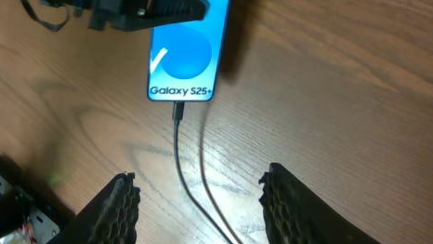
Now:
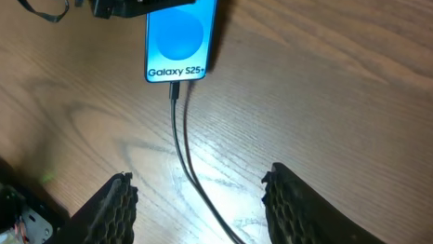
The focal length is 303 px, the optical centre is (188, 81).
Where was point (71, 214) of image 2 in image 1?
[76, 214]
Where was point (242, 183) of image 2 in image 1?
[249, 189]
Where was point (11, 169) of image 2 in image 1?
[20, 170]
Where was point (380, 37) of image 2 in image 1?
[391, 45]
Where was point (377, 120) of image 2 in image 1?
[387, 129]
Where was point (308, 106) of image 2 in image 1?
[316, 113]
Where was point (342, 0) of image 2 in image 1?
[352, 8]
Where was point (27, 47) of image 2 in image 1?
[38, 50]
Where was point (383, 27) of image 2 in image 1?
[394, 35]
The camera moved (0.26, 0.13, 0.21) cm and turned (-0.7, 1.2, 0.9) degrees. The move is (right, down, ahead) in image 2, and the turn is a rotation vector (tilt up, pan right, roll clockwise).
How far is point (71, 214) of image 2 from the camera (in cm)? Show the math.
In image 1: (76, 214)
Lens distortion: small
With the camera's turn undone = (76, 214) rotated by (0.7, -1.2, -0.9) degrees = (71, 212)
Disparity in y = 212 - 214 = -2 px, too small to triangulate
Depth ≈ 48.6 cm
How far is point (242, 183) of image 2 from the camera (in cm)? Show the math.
In image 1: (249, 189)
Lens distortion: small
With the camera's turn undone = (249, 189) rotated by (0.7, -1.2, -0.9) degrees = (244, 184)
Disparity in x = 244 - 242 = 2 px, too small to triangulate
Depth ≈ 37.2 cm
